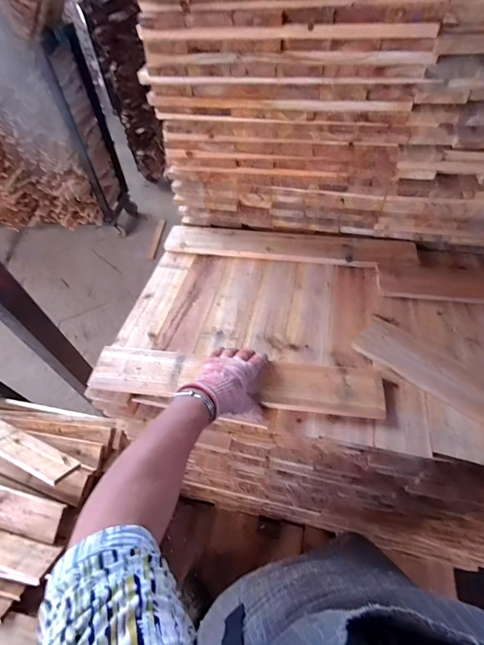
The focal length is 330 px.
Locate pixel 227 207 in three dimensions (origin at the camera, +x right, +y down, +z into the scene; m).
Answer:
(-0.036, -0.283, 0.810)

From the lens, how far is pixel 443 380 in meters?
0.548

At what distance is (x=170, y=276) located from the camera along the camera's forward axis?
2.500 ft

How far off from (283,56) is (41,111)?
6.892 feet

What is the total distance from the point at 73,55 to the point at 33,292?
5.015 ft

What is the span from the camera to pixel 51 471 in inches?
32.92

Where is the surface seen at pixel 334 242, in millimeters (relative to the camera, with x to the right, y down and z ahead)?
(219, -191, 787)

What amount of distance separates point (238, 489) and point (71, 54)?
8.344ft

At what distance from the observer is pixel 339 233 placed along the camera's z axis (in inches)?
31.53

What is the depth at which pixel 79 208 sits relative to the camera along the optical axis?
2453 mm

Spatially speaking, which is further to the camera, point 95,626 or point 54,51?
point 54,51

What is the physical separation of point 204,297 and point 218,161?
30.6cm

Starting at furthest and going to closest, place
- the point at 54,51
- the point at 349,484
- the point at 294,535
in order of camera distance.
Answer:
the point at 54,51
the point at 294,535
the point at 349,484

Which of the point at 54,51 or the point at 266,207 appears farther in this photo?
the point at 54,51

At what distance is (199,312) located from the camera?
0.690 m

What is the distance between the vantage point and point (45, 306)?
2.276 metres

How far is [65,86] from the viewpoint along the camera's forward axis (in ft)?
6.454

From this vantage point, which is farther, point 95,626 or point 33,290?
point 33,290

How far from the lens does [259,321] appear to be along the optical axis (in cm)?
66.5

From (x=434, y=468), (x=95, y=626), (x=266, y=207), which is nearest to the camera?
(x=95, y=626)

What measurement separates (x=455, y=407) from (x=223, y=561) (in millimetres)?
1026

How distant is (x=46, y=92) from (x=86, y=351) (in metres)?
1.541

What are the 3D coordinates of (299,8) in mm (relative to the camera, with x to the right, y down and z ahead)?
(91, -497, 524)
